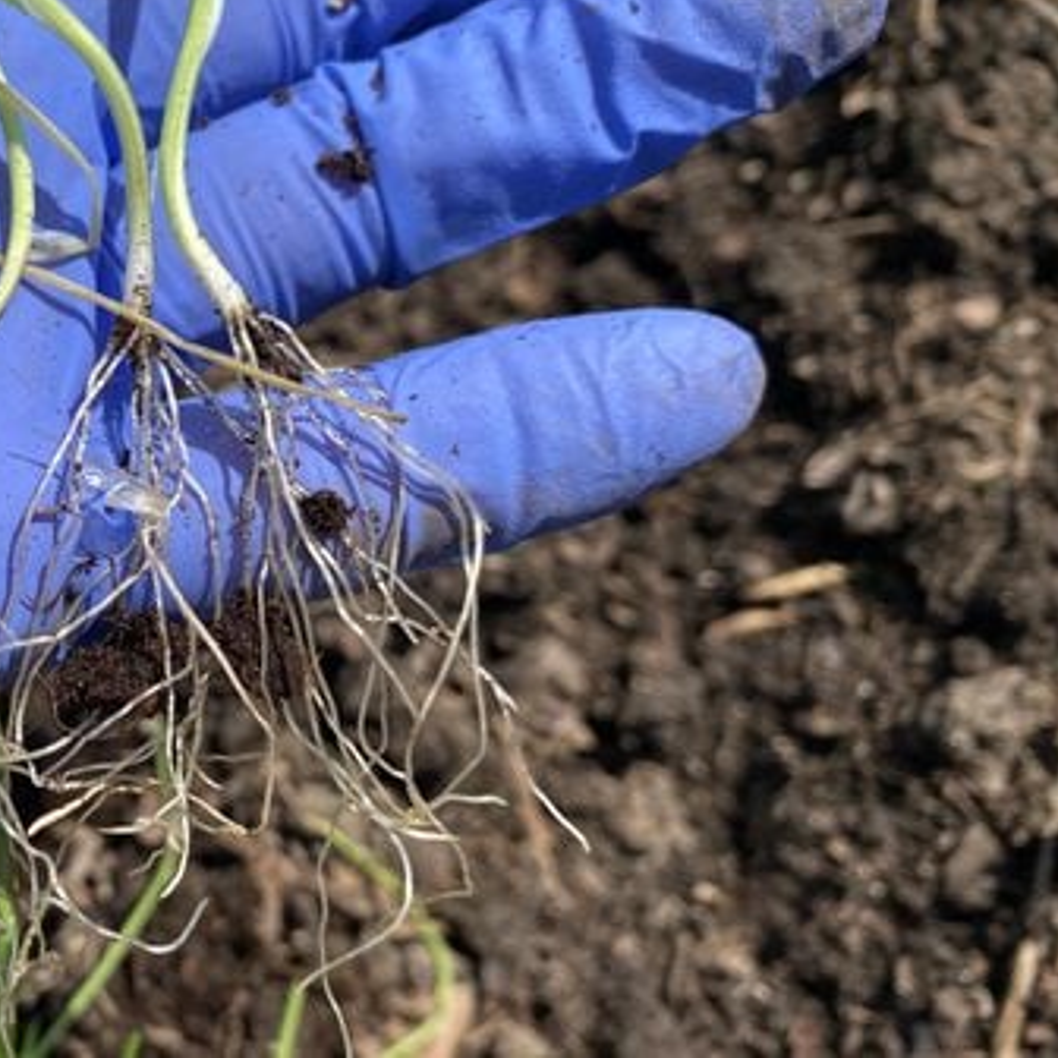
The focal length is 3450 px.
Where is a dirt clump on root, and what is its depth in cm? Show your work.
Pixel: (171, 662)
Opposite edges: (42, 688), (297, 637)
Span in the image = √((297 - 42)² + (688 - 637)²) = 260 px
True span ≈ 2.6 cm
Distance from the camera = focal length · true span / span in the image = 3450 · 2.6 / 260 = 34.5 cm
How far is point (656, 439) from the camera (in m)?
0.351
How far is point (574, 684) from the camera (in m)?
0.393
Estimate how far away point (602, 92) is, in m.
0.357
